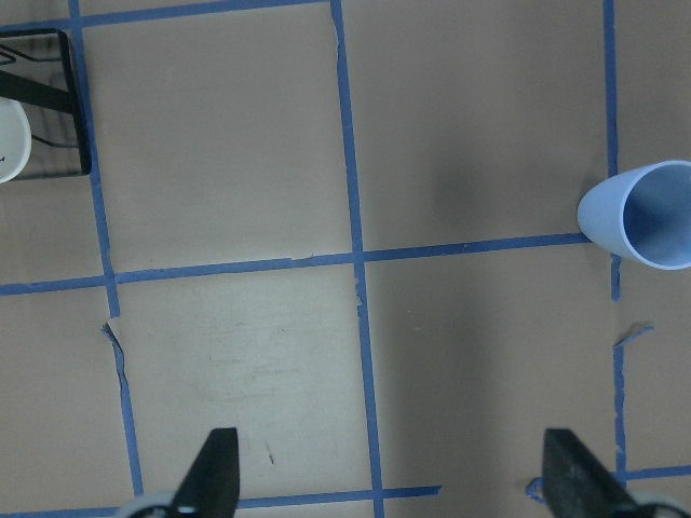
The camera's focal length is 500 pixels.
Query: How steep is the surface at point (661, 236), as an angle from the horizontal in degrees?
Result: 88
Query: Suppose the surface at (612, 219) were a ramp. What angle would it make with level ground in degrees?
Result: 83
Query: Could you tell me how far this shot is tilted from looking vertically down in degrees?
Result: 6
